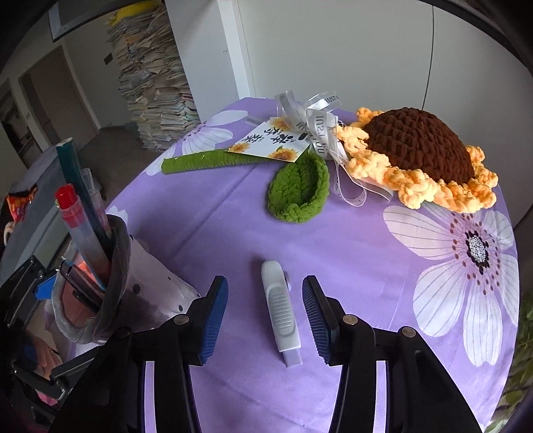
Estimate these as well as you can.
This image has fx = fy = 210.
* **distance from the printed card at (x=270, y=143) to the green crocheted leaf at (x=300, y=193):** 0.074 metres
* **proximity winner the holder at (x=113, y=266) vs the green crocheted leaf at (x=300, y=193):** The holder
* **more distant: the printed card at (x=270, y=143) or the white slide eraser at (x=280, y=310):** The printed card
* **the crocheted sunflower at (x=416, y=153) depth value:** 0.136 metres
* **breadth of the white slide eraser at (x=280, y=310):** 0.016 metres
